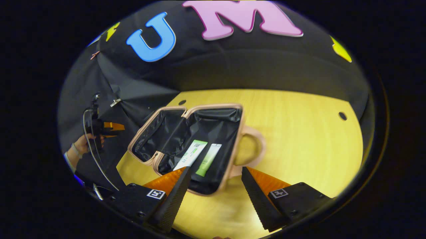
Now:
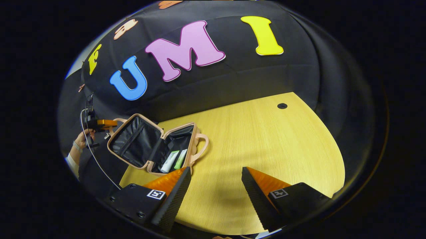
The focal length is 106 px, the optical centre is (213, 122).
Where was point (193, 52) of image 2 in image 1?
[258, 14]
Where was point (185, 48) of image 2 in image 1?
[247, 8]
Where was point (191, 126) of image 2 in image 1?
[233, 110]
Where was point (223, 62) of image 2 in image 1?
[299, 39]
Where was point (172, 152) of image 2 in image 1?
[195, 142]
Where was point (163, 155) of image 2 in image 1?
[181, 143]
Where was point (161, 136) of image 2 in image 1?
[183, 114]
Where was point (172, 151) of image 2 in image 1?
[196, 141]
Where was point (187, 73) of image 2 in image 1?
[243, 35]
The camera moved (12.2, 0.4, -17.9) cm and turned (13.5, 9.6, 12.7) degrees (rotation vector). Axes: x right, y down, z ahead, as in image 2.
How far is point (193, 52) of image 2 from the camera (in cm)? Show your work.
In image 1: (258, 14)
Lens distortion: too large to triangulate
Estimated depth ~ 39.0 cm
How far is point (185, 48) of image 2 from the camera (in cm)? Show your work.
In image 1: (247, 8)
Lens distortion: too large to triangulate
Estimated depth ~ 37.1 cm
